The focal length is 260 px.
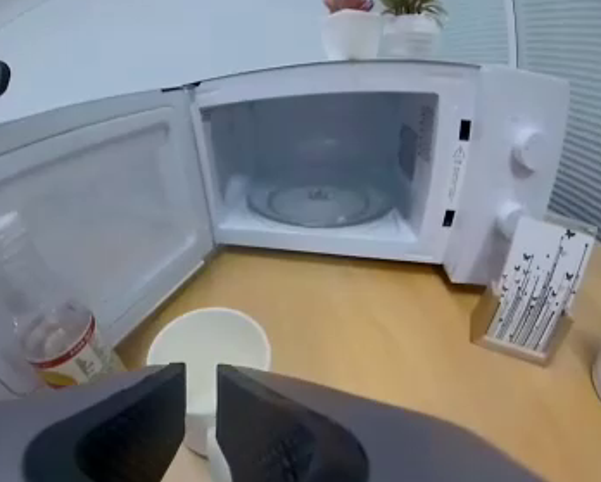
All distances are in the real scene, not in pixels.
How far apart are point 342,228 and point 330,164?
0.27 metres

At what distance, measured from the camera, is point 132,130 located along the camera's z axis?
0.680 feet

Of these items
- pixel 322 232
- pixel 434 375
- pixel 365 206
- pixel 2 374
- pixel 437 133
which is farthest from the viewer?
pixel 365 206

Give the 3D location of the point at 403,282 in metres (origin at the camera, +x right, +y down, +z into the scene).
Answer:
(0.138, 0.054, 0.359)

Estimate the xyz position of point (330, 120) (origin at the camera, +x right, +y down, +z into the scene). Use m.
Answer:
(0.073, -0.251, 0.541)

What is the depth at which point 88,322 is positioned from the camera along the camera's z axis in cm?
14.2

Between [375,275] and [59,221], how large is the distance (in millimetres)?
373

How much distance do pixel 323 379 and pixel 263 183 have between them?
0.39 metres

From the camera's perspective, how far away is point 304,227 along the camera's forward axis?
1.255ft

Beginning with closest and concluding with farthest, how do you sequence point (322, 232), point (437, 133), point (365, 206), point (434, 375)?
point (434, 375), point (437, 133), point (322, 232), point (365, 206)

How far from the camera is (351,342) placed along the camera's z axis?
0.922ft

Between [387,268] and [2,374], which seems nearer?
[2,374]

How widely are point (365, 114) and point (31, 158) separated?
55.5 centimetres

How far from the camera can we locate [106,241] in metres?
0.20

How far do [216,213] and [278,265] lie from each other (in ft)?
0.40

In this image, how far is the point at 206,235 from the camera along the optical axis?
366 millimetres

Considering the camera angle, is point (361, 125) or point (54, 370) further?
point (361, 125)

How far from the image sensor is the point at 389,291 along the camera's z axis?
0.35 m

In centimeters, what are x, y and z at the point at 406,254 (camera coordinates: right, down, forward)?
(14.3, 1.8, 36.3)

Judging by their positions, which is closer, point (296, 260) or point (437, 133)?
point (437, 133)

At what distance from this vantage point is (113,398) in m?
0.06

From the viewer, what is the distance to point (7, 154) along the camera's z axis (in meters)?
0.10

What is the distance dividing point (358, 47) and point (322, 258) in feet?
0.89
